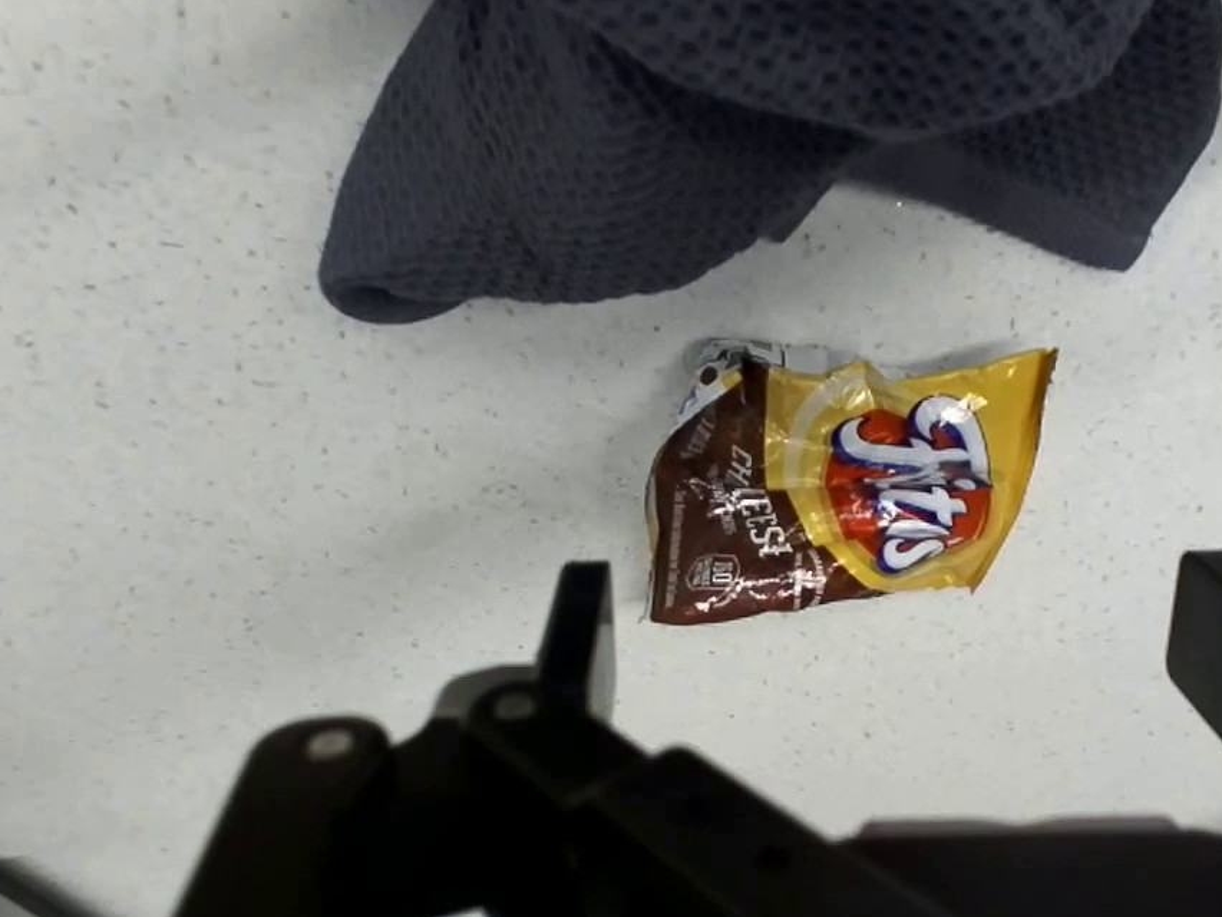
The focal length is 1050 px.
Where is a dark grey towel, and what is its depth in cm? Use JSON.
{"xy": [627, 114], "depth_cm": 21.2}
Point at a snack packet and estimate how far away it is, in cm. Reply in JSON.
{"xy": [838, 472], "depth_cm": 33.0}
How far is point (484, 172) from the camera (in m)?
0.24
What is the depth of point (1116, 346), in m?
0.34
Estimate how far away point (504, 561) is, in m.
0.39
